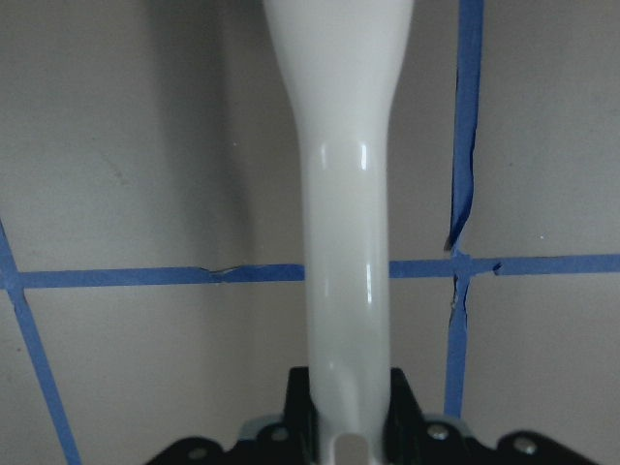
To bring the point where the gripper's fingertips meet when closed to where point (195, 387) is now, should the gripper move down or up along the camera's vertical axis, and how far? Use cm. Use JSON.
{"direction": "down", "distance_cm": 3.2}

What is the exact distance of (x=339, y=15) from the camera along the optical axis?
109mm

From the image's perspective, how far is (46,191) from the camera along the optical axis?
22.2 centimetres

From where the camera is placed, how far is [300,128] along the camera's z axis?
0.394ft

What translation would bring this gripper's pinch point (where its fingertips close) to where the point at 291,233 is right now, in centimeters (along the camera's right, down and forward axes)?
(-2.2, -5.8, 6.3)

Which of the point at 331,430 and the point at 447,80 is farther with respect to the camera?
the point at 447,80

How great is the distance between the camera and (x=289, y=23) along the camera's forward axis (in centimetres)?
11.3

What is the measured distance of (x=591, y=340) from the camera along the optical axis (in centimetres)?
23.6

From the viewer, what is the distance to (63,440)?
28.5 cm

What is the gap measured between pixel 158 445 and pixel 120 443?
0.02 meters

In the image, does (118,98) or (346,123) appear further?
(118,98)

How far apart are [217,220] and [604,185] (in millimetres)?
183

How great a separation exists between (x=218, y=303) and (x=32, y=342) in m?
0.11

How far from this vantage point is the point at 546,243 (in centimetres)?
21.8

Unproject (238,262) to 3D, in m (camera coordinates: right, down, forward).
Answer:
(-0.037, 0.014, 0.231)

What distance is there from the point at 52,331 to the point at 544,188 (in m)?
0.27

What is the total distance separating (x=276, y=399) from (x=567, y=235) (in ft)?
0.59

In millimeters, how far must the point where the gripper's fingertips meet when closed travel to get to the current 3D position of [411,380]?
104

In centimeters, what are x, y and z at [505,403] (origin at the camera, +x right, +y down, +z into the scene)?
(11.0, 9.6, 25.5)

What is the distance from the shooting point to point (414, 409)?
12.7cm

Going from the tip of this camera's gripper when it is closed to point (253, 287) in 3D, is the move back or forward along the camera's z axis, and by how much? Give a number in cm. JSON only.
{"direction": "forward", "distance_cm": 7.5}

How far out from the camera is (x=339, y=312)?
0.12m

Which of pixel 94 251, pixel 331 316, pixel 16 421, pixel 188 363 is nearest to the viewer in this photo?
pixel 331 316

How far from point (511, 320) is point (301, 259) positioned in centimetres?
11.4

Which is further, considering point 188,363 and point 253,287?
point 188,363

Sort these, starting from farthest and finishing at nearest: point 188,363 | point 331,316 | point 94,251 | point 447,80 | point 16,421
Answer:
1. point 16,421
2. point 188,363
3. point 94,251
4. point 447,80
5. point 331,316

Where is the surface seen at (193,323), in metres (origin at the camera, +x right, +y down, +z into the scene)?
(-0.065, 0.049, 0.246)
